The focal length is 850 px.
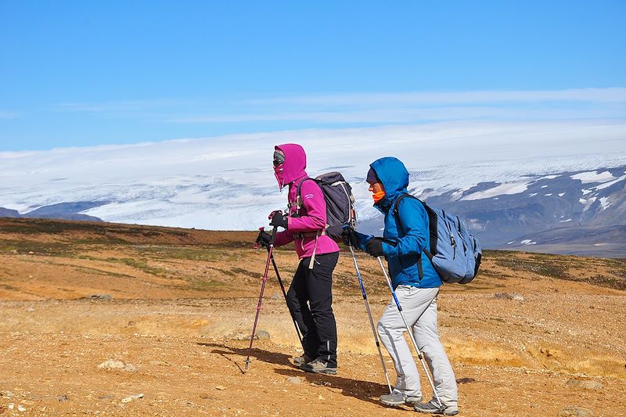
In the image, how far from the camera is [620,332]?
2155 centimetres

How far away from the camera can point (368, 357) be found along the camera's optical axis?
15172mm

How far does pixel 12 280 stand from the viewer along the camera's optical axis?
101ft

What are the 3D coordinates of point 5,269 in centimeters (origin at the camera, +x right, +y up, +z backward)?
(-1172, -233, -3228)

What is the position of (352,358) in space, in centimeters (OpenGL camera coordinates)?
(69, -261, -1469)

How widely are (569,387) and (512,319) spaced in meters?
9.27

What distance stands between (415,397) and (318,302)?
230 cm

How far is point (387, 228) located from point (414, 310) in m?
1.01

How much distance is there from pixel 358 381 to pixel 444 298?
49.1 ft

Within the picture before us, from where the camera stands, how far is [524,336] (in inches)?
760

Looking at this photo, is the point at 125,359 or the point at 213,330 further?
the point at 213,330

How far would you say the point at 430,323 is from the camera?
10.1 m

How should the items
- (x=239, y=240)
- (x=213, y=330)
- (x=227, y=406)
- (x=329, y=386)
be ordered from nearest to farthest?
(x=227, y=406)
(x=329, y=386)
(x=213, y=330)
(x=239, y=240)

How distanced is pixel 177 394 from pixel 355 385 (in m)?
2.99

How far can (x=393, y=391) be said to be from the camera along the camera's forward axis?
33.7 feet

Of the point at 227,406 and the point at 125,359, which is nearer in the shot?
the point at 227,406

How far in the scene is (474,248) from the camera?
33.2 feet

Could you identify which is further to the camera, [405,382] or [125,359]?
[125,359]

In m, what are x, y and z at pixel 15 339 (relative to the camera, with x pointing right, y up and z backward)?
(-4.90, -2.15, -13.91)

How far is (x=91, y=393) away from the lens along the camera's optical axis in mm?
9461

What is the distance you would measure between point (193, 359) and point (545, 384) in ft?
17.7

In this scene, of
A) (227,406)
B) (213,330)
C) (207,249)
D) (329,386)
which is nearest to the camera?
(227,406)

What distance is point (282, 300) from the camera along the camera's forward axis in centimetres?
2442
